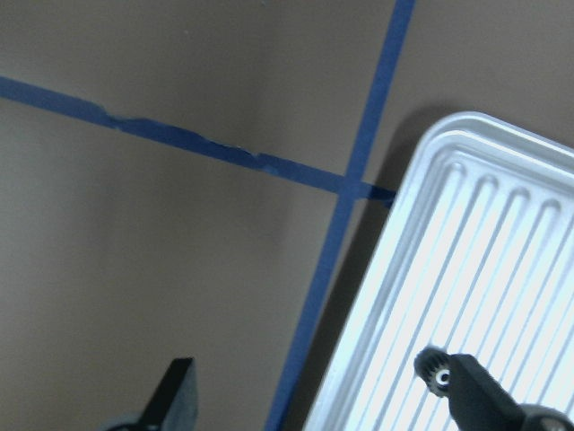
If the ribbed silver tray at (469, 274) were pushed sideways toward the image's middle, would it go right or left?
Left
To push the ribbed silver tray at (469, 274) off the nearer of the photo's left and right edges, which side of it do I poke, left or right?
Left
